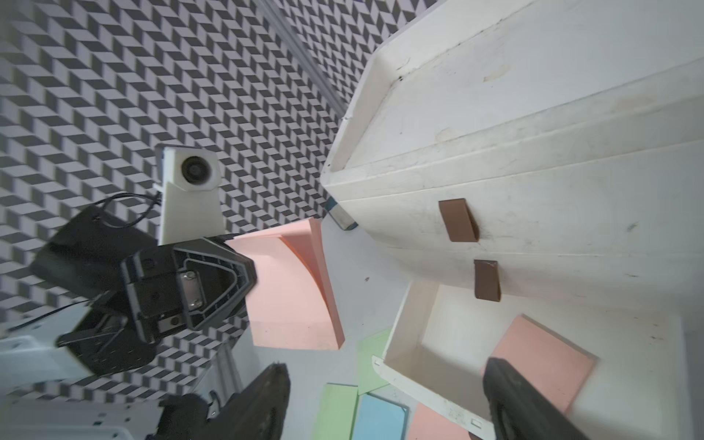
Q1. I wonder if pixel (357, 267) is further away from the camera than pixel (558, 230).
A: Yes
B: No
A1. A

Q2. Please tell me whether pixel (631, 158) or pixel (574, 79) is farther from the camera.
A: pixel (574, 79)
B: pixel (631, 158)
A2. A

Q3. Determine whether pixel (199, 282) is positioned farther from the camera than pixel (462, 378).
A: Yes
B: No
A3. B

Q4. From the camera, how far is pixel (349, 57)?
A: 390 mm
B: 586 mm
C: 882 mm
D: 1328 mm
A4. B

